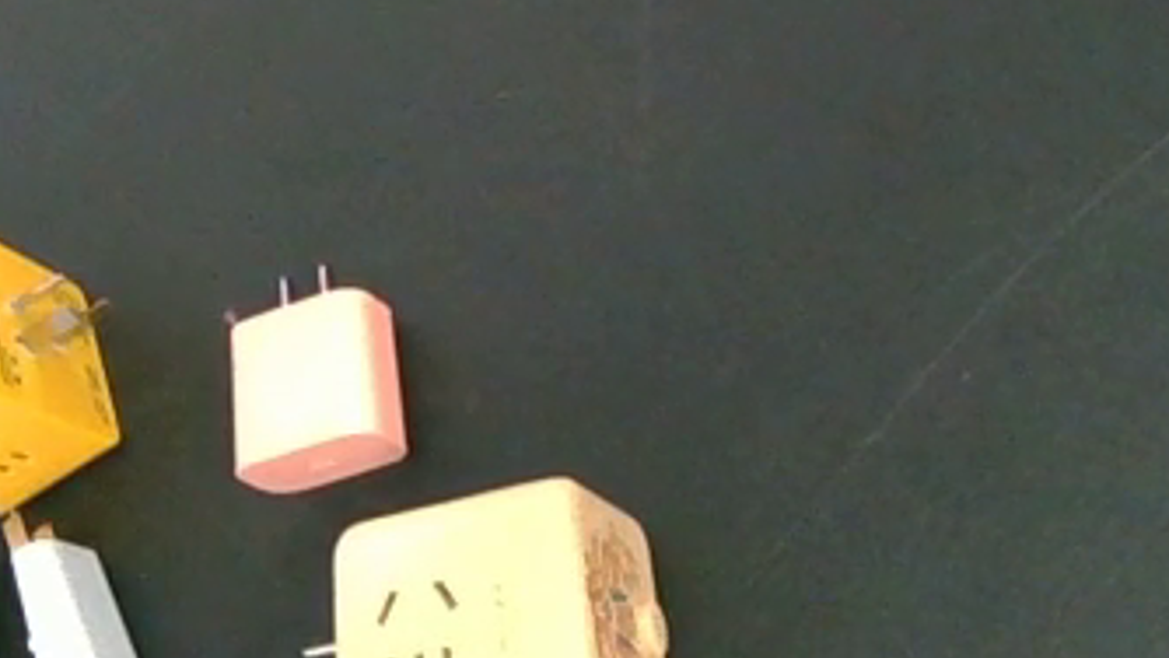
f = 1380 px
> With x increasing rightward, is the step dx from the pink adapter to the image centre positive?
yes
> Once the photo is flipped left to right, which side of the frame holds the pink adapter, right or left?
right
